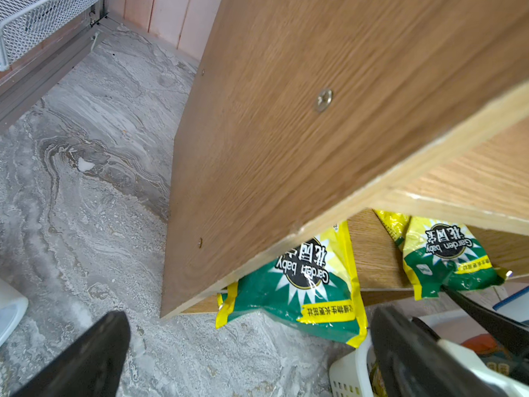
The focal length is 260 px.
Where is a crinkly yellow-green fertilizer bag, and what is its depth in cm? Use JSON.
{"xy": [304, 288], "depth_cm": 18.2}
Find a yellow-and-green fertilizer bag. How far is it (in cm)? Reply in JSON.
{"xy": [446, 257], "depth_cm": 25.9}
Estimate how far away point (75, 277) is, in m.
0.293
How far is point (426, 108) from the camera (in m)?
0.063
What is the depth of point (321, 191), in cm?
9.3
